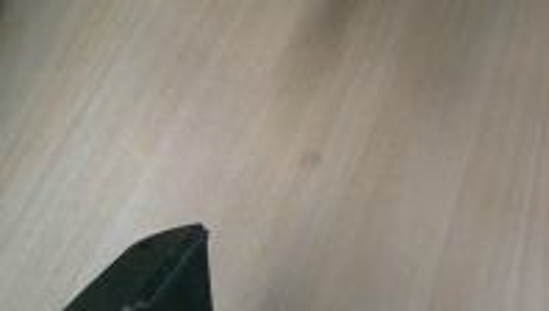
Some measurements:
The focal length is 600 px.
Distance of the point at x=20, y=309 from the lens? 142 mm
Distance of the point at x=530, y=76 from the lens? 191 mm
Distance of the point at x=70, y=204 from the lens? 155 mm
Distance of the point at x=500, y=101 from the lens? 185 mm
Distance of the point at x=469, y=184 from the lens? 169 mm
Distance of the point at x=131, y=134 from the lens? 166 mm
